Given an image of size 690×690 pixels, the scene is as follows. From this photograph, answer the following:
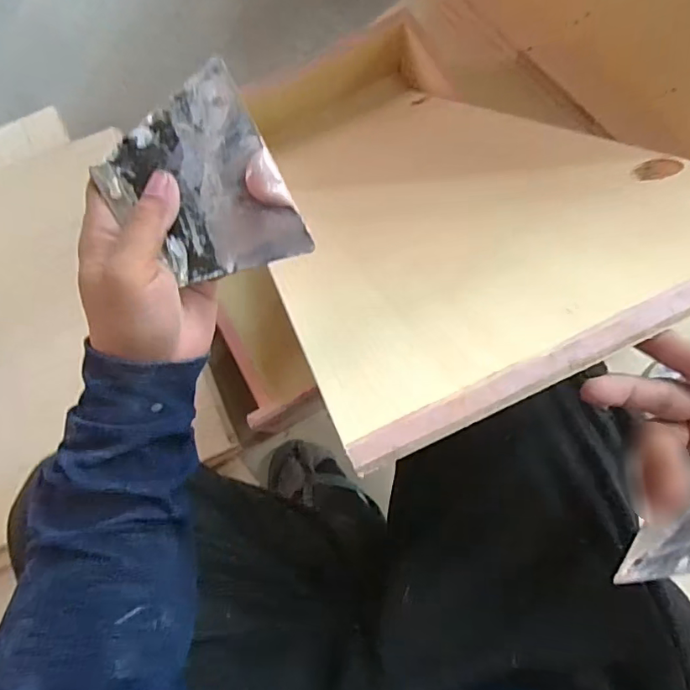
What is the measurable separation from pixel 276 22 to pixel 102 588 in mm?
939

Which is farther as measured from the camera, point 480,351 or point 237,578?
point 480,351

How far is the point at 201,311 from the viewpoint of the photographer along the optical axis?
0.33 m

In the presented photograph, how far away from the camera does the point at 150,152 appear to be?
29.5 centimetres

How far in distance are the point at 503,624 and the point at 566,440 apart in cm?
14.6

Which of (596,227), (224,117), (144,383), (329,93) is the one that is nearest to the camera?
(224,117)

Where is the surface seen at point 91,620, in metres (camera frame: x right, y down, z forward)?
(-0.143, 0.156, 0.291)

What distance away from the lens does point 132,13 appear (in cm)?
92.2

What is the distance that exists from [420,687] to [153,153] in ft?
1.30

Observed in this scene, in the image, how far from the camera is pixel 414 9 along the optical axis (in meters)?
0.88

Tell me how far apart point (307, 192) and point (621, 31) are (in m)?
0.57

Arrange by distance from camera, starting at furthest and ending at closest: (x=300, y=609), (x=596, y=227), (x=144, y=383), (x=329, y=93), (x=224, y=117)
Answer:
1. (x=329, y=93)
2. (x=596, y=227)
3. (x=300, y=609)
4. (x=144, y=383)
5. (x=224, y=117)

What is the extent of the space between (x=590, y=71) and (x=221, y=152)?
0.77 m

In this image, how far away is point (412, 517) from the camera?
0.41 metres

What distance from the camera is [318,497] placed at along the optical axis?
0.40 m

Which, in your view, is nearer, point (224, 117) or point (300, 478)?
point (224, 117)

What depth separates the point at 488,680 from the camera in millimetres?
370

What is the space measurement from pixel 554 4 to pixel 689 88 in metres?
0.25

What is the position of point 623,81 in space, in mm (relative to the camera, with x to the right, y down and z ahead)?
(433, -411, 802)

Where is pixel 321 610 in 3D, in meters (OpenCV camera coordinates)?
(-0.017, 0.193, 0.375)

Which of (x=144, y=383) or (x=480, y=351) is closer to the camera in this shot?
(x=144, y=383)

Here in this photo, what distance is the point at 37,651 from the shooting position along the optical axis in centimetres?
26.7

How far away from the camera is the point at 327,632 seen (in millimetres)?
373
